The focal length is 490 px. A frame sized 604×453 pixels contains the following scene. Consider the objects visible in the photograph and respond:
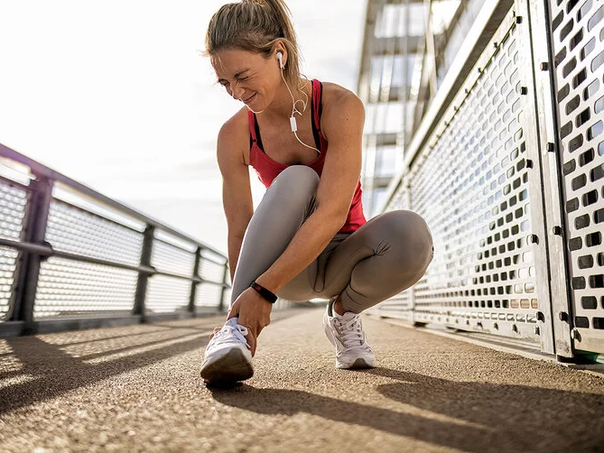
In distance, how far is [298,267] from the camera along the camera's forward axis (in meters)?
1.22

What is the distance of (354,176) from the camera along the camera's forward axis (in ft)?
4.40

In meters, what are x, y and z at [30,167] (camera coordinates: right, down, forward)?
(-1.30, -0.28, 2.38)

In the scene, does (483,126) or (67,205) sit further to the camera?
(67,205)

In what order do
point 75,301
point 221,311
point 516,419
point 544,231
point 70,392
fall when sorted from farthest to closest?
1. point 221,311
2. point 75,301
3. point 544,231
4. point 70,392
5. point 516,419

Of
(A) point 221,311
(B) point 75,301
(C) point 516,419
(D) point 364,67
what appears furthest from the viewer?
(D) point 364,67

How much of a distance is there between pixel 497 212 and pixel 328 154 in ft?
2.50

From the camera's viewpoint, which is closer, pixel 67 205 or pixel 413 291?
pixel 67 205

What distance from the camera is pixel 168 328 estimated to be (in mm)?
3557

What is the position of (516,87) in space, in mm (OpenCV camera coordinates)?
(677, -439, 1523)

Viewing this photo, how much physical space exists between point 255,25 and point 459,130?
125 cm

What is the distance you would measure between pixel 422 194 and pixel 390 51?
7.40 metres

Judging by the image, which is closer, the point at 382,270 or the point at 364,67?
the point at 382,270

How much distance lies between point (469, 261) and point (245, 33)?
137cm

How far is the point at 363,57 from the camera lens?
1018 centimetres

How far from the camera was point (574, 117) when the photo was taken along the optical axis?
3.86ft

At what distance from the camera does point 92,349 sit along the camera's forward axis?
1.99 meters

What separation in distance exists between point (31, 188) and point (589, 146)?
2.44 meters

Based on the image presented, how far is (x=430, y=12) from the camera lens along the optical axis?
463 centimetres

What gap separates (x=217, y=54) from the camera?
1.37m

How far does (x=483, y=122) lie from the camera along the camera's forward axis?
1.90m

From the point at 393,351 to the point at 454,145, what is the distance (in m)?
1.08

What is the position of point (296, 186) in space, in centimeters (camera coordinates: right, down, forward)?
(-1, -11, 134)
